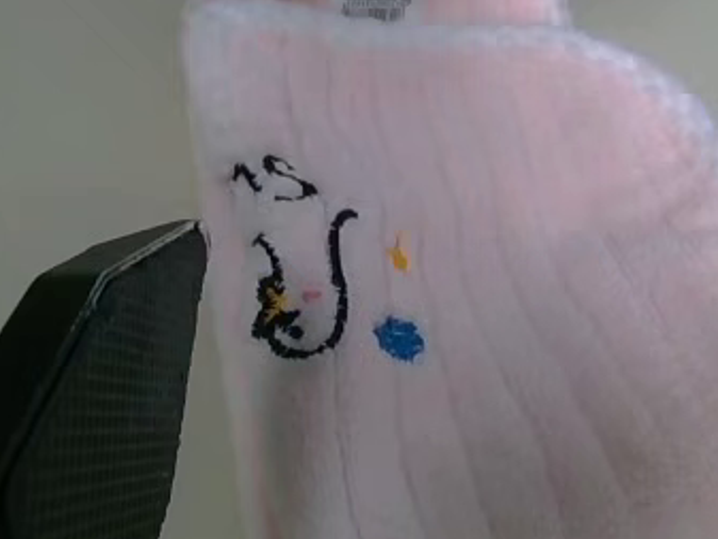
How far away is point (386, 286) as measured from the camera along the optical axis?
0.493 feet

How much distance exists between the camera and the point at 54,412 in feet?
0.22

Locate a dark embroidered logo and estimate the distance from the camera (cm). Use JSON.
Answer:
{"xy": [305, 284], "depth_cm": 14.9}

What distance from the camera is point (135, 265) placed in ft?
0.27

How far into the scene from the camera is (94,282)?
76mm

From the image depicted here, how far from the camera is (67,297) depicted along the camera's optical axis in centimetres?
7.4

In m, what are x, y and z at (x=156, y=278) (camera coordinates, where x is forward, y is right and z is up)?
(0.086, -0.020, -0.001)

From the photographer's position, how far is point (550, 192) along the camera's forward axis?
166mm

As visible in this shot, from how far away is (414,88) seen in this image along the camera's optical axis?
0.18 meters

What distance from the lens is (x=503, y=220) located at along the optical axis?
6.34 inches
